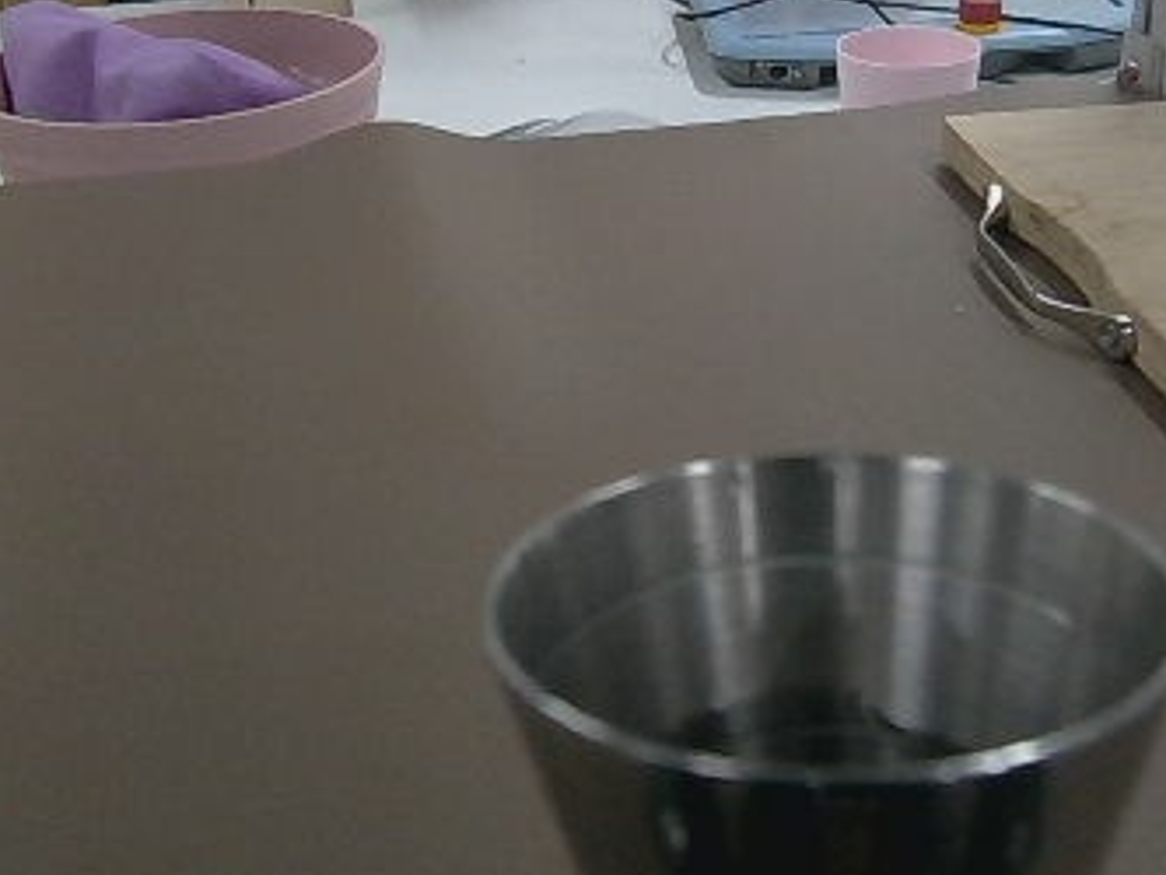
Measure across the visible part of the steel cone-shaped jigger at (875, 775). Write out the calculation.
Real size ≈ 5.5 cm
Opposite edges: (544, 775), (1132, 775)
Size in the image = 1132 - 544 = 588 px
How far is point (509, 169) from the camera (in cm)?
62.2
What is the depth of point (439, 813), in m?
0.31
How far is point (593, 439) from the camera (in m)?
0.44
